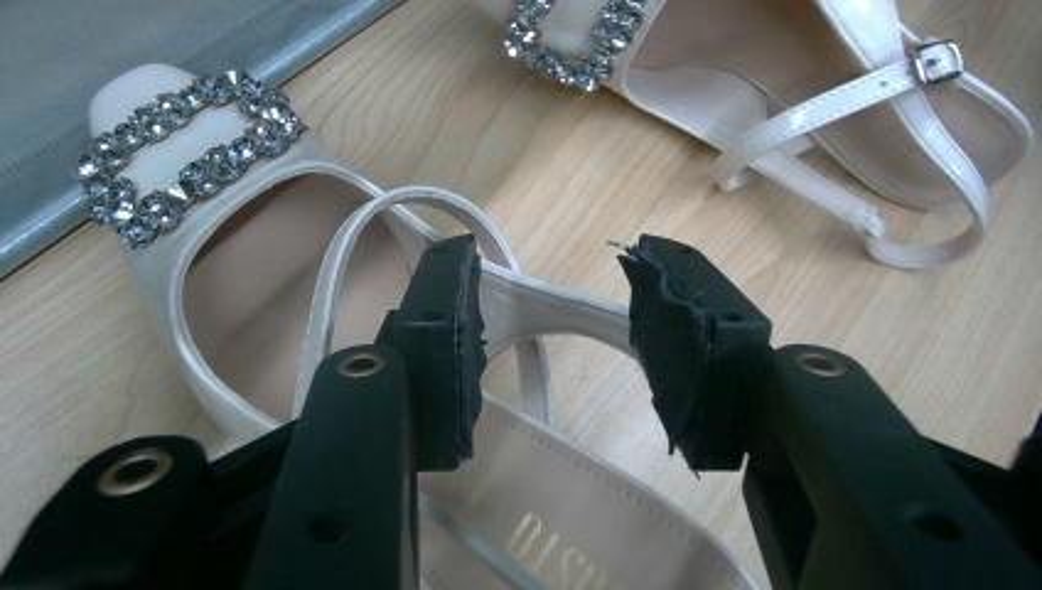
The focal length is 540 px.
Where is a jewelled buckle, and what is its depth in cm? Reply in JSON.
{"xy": [143, 217], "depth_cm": 15.4}
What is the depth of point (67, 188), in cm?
16.8
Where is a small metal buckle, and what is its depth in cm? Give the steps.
Position in the image: (935, 55)
Edges: (933, 43), (943, 81)
Size in the image = sqrt((943 - 933)^2 + (81 - 43)^2) = 39 px
Actual size ≈ 1.3 cm
Distance = focal length * actual size / size in the image = 540 * 1.3 / 39 = 18.0 cm
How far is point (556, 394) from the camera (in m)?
0.184
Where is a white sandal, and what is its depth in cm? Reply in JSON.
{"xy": [772, 74], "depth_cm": 21.7}
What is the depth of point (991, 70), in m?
0.273
